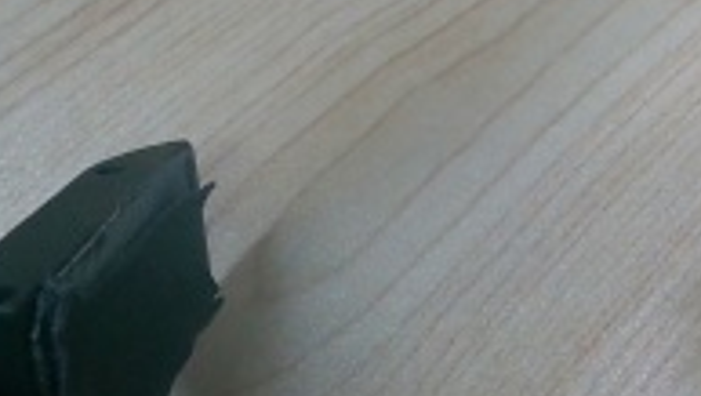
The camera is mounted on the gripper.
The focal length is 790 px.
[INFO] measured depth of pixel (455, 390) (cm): 10
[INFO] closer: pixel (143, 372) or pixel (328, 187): pixel (143, 372)
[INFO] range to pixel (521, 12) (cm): 12
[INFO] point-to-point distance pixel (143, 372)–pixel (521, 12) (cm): 8
